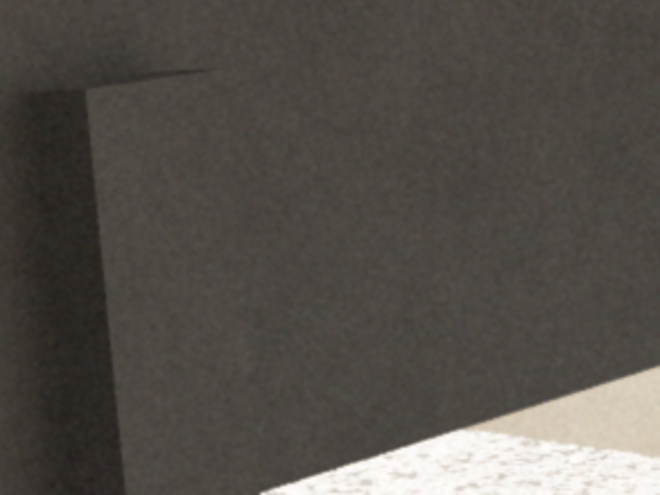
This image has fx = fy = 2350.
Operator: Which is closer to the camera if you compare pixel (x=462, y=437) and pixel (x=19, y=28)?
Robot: Pixel (x=19, y=28) is closest.
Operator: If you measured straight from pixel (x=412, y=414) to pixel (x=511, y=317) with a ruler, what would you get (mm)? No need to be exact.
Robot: Just about 62 mm.
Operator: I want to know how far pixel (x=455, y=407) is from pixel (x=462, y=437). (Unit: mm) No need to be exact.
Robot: Roughly 636 mm in a straight line.
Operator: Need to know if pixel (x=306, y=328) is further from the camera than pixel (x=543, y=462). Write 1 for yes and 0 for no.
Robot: 0
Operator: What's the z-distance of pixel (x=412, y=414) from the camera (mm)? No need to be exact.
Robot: It's roughly 818 mm from the lens.
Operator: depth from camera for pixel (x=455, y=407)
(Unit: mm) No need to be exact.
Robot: Roughly 835 mm.
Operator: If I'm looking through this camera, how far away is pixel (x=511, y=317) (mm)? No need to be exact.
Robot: It's 856 mm away.
